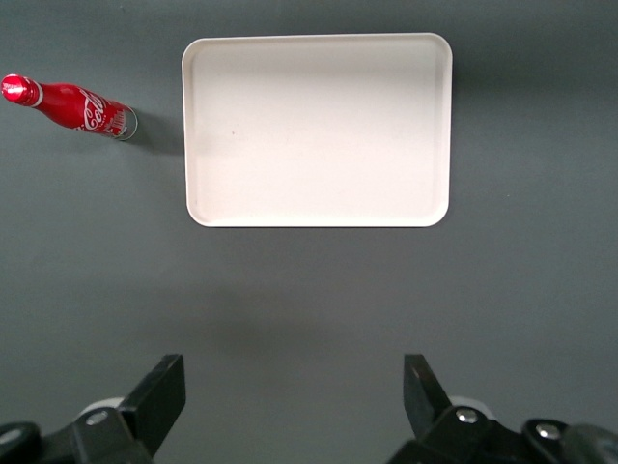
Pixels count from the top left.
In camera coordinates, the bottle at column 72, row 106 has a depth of 43.2 centimeters.
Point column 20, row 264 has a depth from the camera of 57.6 centimeters.
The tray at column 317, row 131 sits 53.5 centimeters from the camera.
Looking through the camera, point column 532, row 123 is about 51.8 centimeters away.
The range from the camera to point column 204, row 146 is 54.6 centimeters.
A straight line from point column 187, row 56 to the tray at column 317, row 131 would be 21.6 centimeters long.
